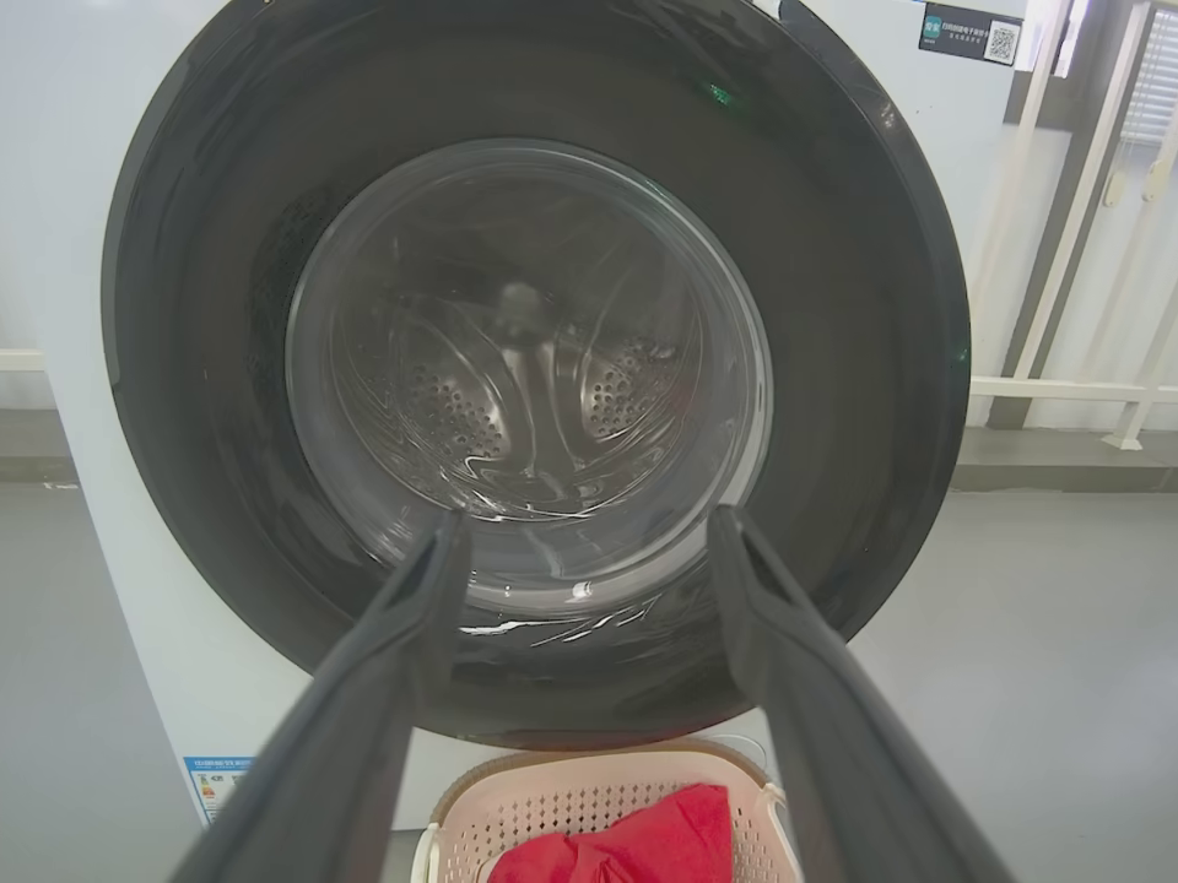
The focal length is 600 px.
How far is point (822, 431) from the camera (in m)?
0.357
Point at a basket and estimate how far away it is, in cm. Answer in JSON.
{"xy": [525, 795], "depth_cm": 50.7}
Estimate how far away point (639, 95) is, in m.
0.306
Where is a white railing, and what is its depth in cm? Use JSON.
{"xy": [1087, 384], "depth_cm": 146.4}
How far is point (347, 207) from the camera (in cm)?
34.2
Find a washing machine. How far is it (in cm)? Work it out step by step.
Position in the image: (498, 259)
Endpoints: (60, 413), (963, 413)
Apparent size = 963 - 60 = 903 px
Actual size ≈ 54.7 cm
Depth = focal length * actual size / apparent size = 600 * 54.7 / 903 = 36.3 cm
